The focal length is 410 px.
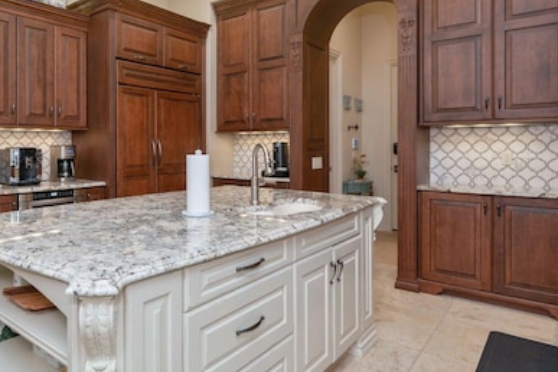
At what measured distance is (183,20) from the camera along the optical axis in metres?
4.46

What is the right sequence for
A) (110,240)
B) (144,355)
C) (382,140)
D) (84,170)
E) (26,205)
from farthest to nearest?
1. (382,140)
2. (84,170)
3. (26,205)
4. (110,240)
5. (144,355)

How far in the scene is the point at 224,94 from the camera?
478cm

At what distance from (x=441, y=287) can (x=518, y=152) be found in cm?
127

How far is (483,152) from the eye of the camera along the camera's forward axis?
386 centimetres

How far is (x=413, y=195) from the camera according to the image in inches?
147

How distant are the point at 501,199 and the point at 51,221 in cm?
316

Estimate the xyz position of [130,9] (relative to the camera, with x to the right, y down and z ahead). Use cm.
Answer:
(-147, -175, 380)

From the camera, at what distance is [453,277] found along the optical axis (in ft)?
12.1

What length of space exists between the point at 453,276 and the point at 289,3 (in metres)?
2.92

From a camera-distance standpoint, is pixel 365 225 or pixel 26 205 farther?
pixel 26 205

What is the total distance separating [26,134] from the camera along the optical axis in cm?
371

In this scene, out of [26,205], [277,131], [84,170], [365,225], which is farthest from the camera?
[277,131]

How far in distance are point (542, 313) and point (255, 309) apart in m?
2.73

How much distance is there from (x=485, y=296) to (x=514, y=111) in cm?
143

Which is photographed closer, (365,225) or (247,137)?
(365,225)

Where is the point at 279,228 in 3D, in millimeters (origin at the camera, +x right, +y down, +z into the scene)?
(-12, 162, 1648)

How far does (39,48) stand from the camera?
3414mm

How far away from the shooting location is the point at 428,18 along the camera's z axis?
11.9ft

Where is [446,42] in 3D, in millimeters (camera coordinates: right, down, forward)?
(1324, -1180, 3573)

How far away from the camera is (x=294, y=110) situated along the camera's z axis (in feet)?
13.7

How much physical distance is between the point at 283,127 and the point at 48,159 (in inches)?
97.6

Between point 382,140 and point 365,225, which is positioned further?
point 382,140
